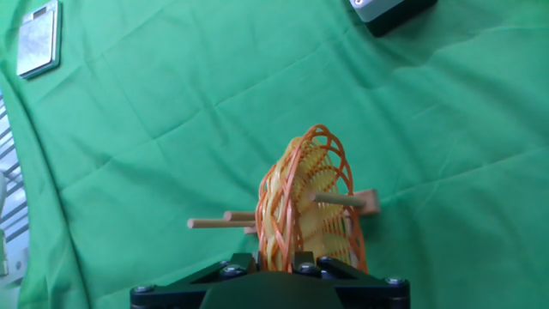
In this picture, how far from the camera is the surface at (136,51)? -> approx. 58.4 cm
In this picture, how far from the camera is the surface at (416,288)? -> approx. 35.5 cm
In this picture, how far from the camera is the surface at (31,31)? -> approx. 71.2 cm
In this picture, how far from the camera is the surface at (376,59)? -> approx. 40.4 cm
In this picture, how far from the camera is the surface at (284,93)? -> approx. 45.2 cm
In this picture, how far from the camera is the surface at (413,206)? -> approx. 36.6 cm
